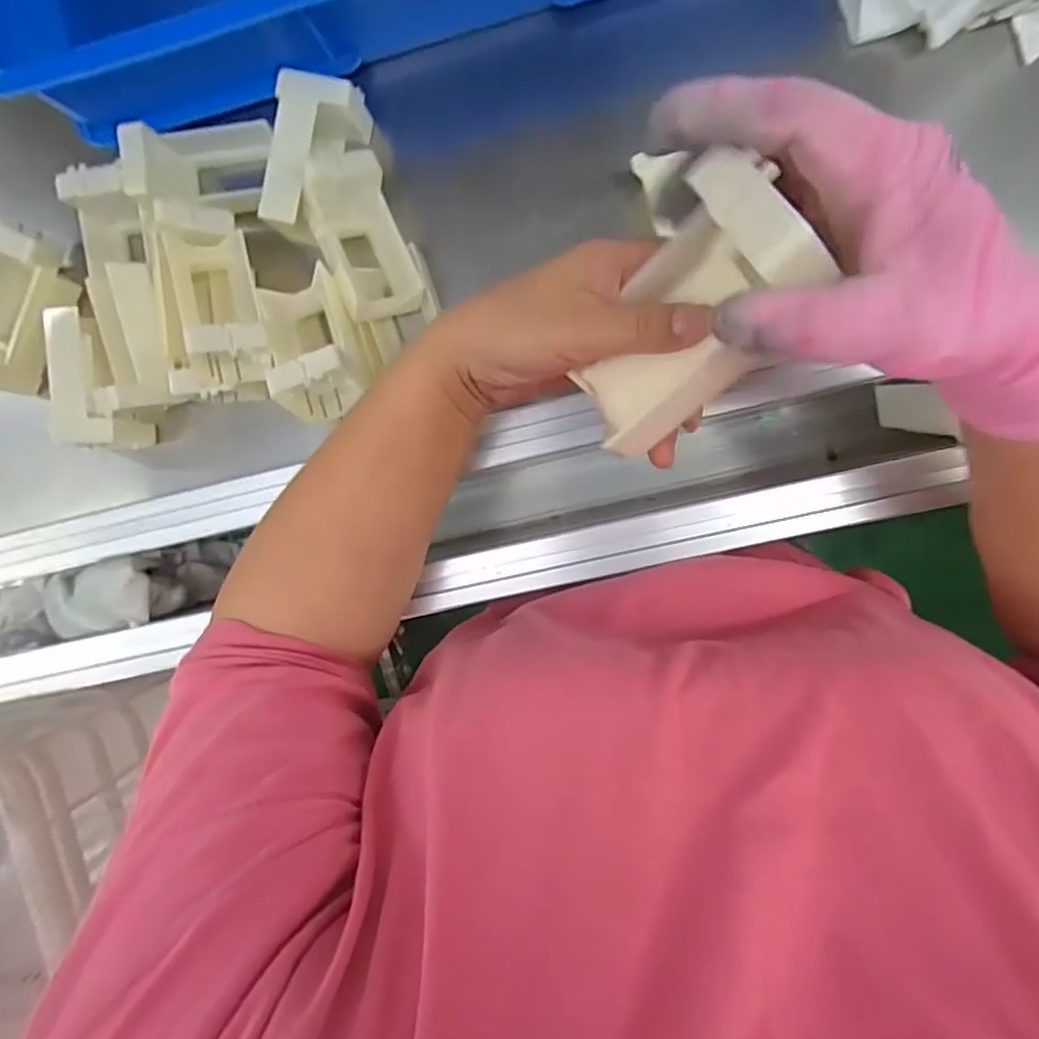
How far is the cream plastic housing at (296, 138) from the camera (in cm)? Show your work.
Edges: (314, 73), (291, 227)
Actual size ≈ 11.1 cm
Size in the image = √((314 - 291)² + (227 - 73)²) = 156 px
Focal length ≈ 620 px
Distance from the camera = focal length · actual size / size in the image = 620 · 11.1 / 156 = 44.1 cm
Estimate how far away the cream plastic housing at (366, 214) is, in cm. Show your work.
Edges: (328, 154), (390, 318)
Actual size ≈ 12.2 cm
Size in the image = √((390 - 328)² + (318 - 154)²) = 175 px
Distance from the camera = focal length · actual size / size in the image = 620 · 12.2 / 175 = 43.2 cm
